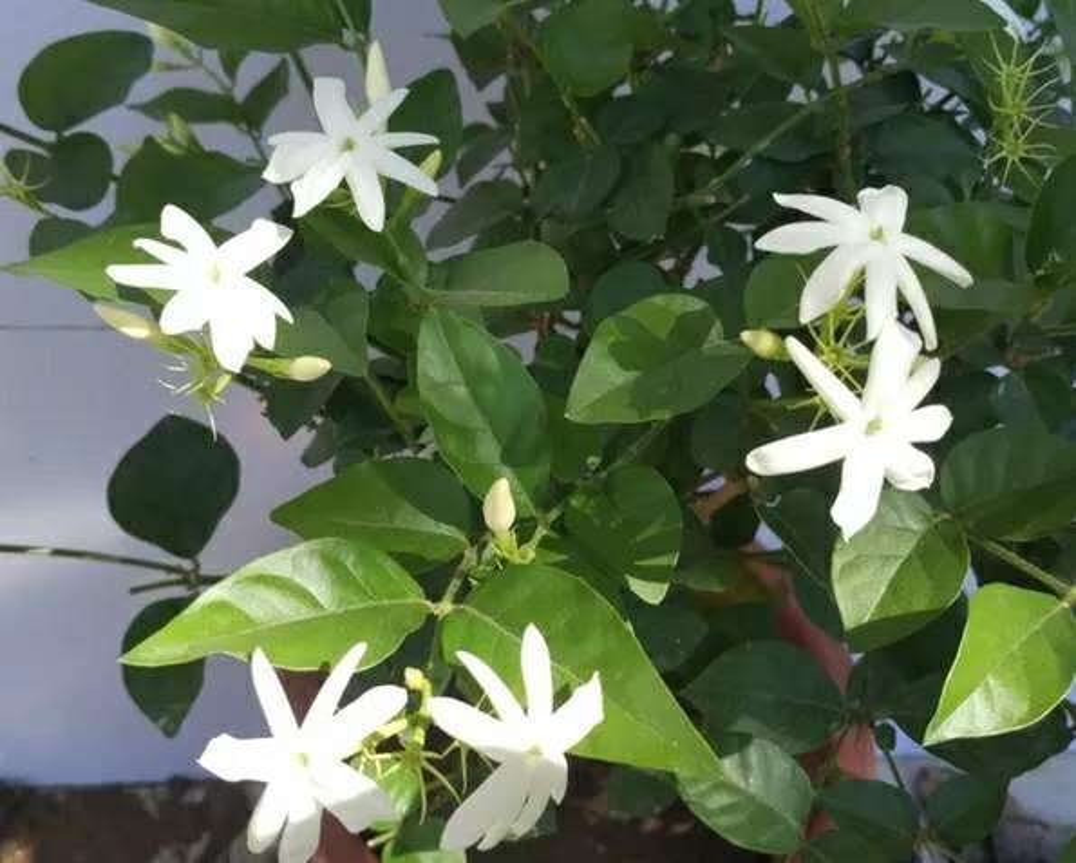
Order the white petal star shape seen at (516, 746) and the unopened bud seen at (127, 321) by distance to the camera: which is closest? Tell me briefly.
It's the white petal star shape.
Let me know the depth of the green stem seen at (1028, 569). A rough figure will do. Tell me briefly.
16 inches or so.
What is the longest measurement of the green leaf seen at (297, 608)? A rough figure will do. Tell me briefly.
Probably 2 inches.
